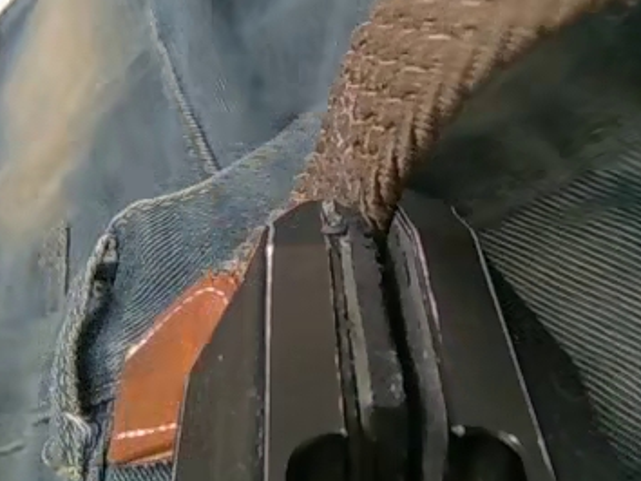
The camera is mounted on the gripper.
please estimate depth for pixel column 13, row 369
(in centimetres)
About 25.6 cm
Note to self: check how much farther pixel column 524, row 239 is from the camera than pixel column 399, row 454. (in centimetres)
About 3.5 cm
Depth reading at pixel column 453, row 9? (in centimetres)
About 8.1 cm
